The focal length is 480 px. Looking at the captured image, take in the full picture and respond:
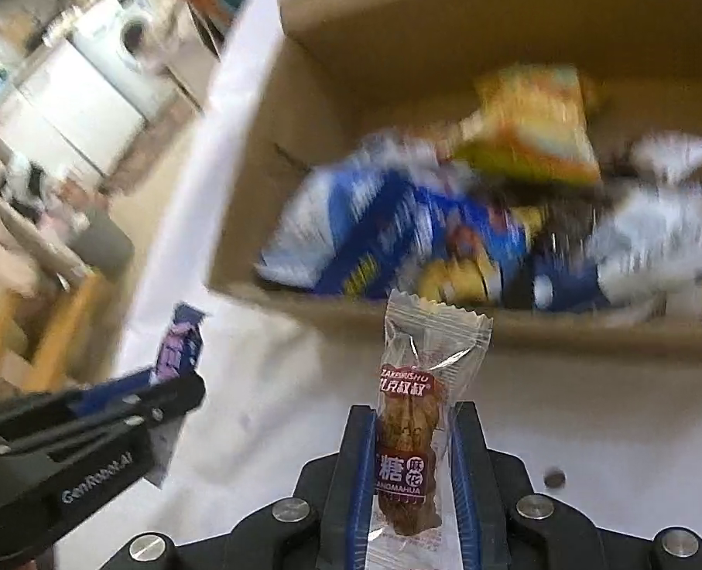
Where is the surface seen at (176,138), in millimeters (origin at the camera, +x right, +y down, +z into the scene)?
(-874, -713, 2164)

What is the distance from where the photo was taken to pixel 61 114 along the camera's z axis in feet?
6.866

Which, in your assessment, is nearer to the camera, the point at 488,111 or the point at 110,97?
the point at 488,111

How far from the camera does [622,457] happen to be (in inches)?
7.22

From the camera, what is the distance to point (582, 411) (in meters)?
0.205

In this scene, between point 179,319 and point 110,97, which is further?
point 110,97

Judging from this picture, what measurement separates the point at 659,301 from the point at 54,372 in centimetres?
155.0

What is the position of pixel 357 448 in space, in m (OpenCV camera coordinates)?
(0.001, 0.035, 0.098)

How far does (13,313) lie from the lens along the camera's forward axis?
4.233ft

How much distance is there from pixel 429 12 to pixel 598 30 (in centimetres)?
10.0

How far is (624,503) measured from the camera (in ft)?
0.562

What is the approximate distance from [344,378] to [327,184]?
0.116m

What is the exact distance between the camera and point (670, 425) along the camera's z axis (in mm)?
178

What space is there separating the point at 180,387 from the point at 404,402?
0.426ft

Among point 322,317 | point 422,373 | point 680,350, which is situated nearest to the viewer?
point 422,373

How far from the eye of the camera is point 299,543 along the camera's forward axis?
73 millimetres

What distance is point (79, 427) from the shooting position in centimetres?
14.7
